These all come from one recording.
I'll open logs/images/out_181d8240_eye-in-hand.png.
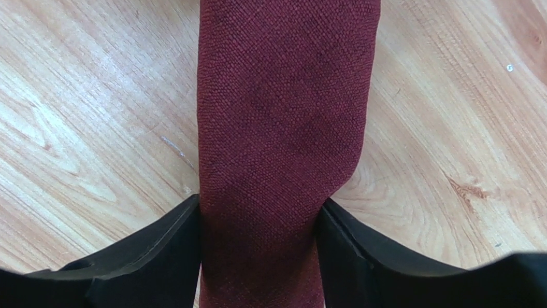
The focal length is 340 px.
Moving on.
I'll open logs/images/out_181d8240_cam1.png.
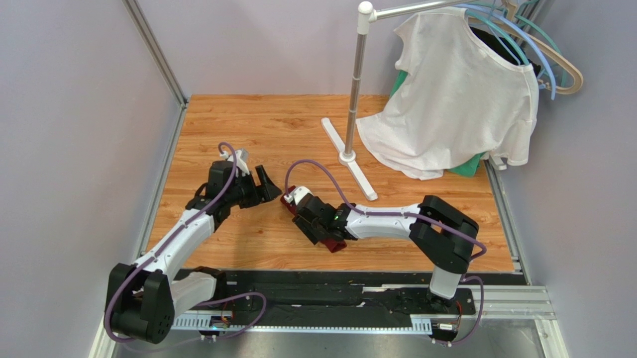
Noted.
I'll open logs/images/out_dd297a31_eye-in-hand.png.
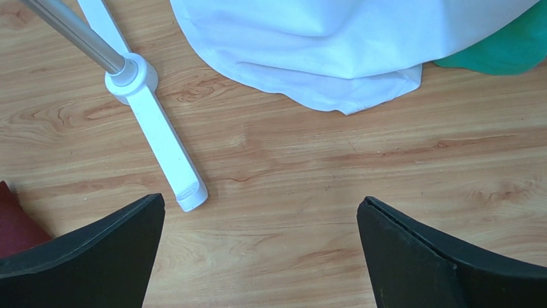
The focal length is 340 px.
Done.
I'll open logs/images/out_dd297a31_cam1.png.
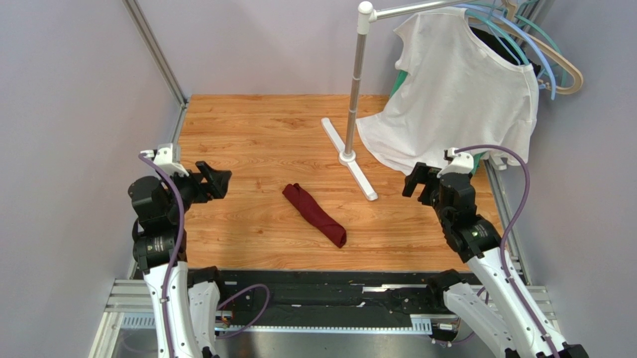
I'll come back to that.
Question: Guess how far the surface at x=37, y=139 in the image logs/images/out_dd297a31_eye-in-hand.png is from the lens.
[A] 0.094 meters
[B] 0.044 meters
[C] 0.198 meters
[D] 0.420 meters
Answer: D

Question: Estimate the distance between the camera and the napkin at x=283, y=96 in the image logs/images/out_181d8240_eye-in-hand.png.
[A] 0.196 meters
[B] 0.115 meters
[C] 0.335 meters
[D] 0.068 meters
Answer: B

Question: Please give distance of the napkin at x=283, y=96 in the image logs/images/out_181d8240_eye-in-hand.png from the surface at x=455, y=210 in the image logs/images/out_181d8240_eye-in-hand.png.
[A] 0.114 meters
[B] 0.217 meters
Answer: A

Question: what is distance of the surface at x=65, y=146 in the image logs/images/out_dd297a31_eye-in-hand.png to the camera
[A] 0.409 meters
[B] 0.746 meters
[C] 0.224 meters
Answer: A

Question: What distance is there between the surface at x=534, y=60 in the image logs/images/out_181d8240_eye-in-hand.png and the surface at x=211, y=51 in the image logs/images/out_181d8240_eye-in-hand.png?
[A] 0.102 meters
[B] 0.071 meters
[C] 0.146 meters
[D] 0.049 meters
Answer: C

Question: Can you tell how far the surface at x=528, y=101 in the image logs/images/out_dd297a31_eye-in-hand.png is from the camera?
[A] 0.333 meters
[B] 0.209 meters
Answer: A

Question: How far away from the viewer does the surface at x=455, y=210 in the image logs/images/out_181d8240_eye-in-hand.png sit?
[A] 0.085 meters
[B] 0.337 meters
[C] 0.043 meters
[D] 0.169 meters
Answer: D

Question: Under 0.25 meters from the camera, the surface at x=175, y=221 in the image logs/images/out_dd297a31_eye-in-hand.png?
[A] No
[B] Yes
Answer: A

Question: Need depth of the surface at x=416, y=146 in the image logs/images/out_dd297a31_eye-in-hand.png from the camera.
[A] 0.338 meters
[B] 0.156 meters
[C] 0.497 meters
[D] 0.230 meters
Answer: A

